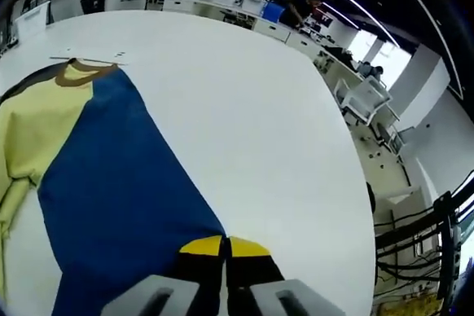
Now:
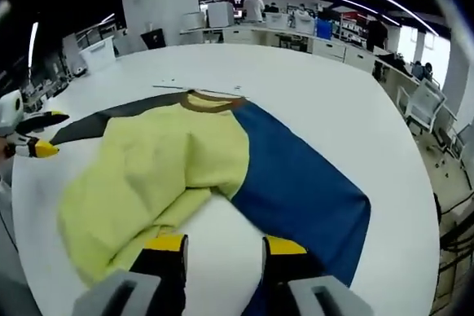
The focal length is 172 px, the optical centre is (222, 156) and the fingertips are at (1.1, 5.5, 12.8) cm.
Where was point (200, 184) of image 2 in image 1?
[18, 174]
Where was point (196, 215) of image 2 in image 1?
[19, 209]
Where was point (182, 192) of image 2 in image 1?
[10, 183]
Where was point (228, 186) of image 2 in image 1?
[33, 176]
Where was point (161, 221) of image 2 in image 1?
[0, 216]
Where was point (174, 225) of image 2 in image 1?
[8, 222]
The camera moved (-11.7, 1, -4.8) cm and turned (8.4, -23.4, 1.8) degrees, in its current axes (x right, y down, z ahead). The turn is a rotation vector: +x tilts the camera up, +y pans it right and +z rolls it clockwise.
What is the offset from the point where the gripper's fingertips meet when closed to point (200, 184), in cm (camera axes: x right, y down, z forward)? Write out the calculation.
Match in image 1: (18, 174)
Lens distortion: too large to triangulate
Estimated depth ≈ 18.6 cm
Right of the camera = (x - centre x) · depth / focal length = (200 - 222) · 18.6 / 172 = -2.4 cm
Down from the camera = (y - centre y) · depth / focal length = (184 - 156) · 18.6 / 172 = 3.0 cm
Offset = (right, down, depth) - fingertips = (-2.4, 3.0, 18.6) - (1.1, 5.5, 12.8) = (-3.5, -2.5, 5.8) cm
Between the fingers? no
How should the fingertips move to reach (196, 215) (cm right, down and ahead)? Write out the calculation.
Match in image 1: (19, 209)
Lens distortion: too large to triangulate
Estimated depth ≈ 17.5 cm
Right of the camera ≈ -2.7 cm
Down from the camera ≈ 6.3 cm
Offset = (right, down, depth) - fingertips = (-2.7, 6.3, 17.5) - (1.1, 5.5, 12.8) = (-3.8, 0.8, 4.7) cm
Between the fingers? no
